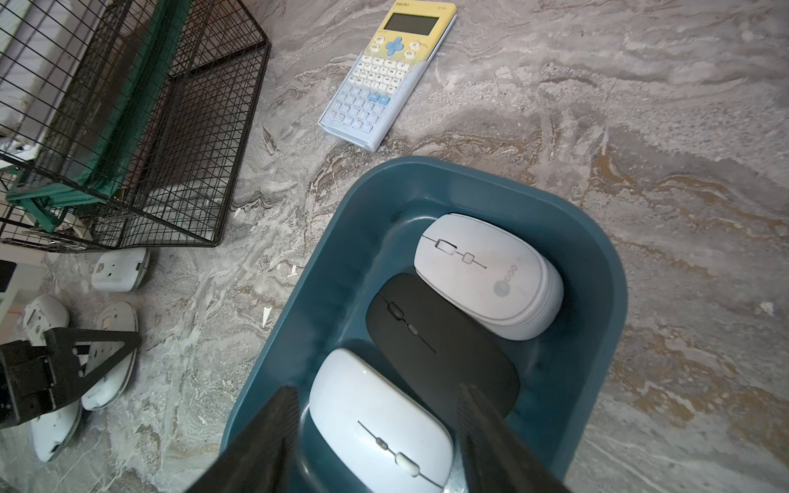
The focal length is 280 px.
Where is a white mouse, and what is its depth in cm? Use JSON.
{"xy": [387, 438], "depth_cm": 17.6}
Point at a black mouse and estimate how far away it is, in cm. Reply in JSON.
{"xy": [437, 346], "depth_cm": 18.5}
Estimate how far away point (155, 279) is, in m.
0.360
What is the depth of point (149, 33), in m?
0.295
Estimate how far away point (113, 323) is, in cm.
35.3
